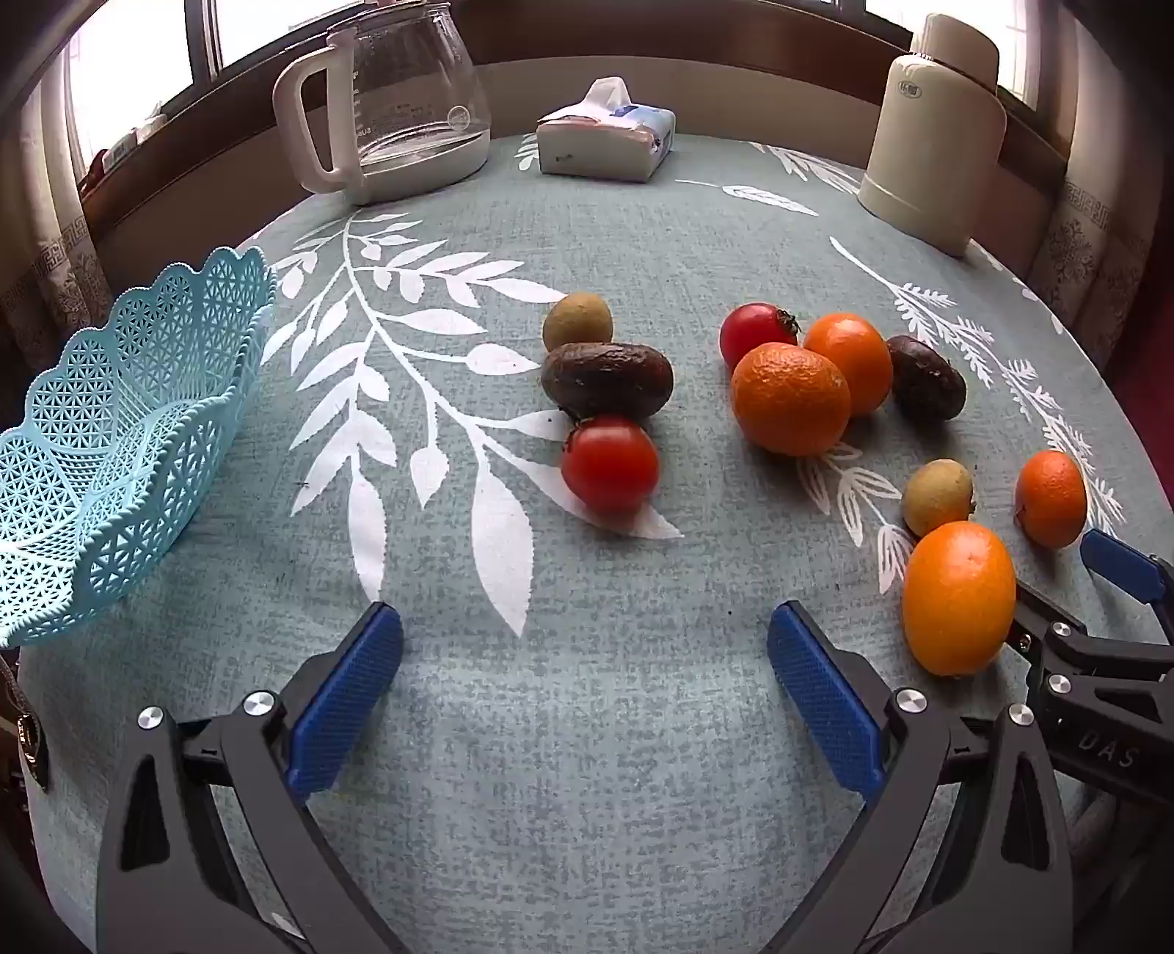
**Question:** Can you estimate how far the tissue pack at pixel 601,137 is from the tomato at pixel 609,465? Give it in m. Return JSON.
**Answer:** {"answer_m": 0.299}

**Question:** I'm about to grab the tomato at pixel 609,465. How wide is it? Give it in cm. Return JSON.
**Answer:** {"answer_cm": 2.6}

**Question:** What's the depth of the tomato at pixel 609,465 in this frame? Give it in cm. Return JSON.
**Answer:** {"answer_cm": 11.8}

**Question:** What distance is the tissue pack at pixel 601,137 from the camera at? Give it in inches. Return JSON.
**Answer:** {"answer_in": 10.7}

